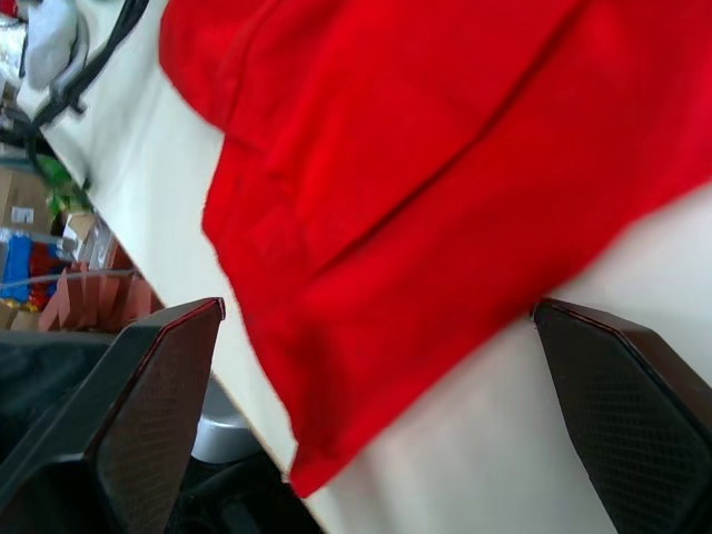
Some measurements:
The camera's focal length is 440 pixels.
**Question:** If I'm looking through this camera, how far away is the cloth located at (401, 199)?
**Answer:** 4.4 inches.

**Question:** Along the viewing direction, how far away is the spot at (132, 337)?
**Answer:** 2.8 inches.

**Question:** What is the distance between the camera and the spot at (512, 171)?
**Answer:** 3.7 inches.

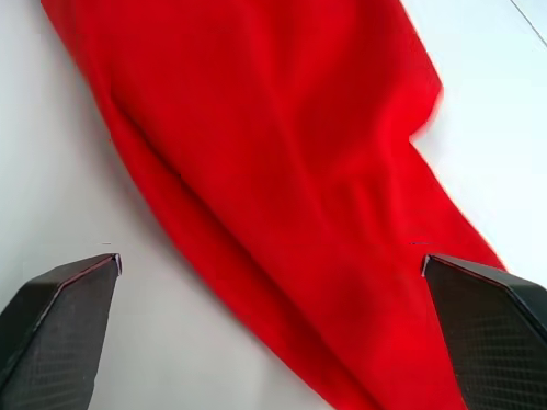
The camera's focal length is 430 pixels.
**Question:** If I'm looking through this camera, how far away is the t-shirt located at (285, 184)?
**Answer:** 5.6 inches.

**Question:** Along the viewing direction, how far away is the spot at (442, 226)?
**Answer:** 6.5 inches.

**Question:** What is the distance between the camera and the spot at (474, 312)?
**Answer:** 3.2 inches.

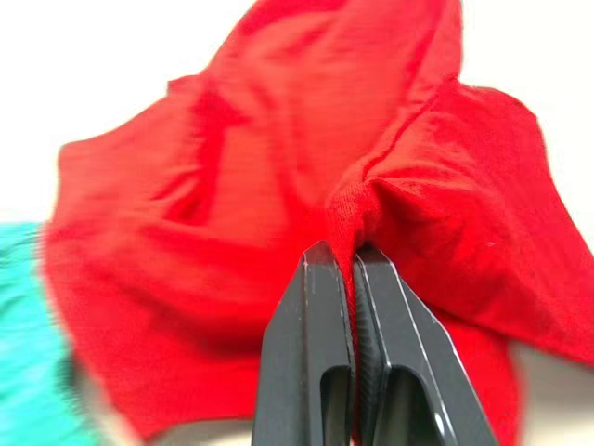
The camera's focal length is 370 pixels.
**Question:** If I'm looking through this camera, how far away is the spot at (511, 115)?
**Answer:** 6.9 inches.

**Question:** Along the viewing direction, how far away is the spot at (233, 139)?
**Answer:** 8.3 inches.

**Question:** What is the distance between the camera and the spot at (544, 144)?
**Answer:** 6.5 inches.

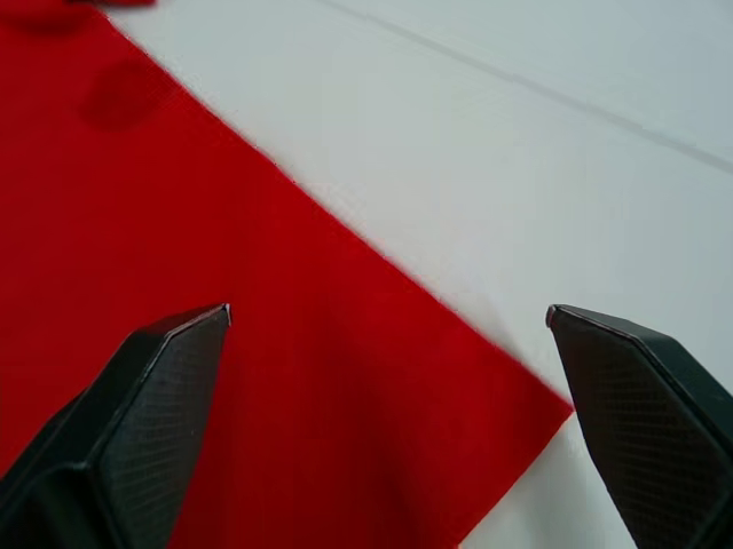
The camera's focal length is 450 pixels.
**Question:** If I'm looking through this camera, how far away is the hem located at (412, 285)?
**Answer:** 5.3 inches.

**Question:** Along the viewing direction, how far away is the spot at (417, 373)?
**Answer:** 4.6 inches.

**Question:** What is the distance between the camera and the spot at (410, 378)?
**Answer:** 4.6 inches.

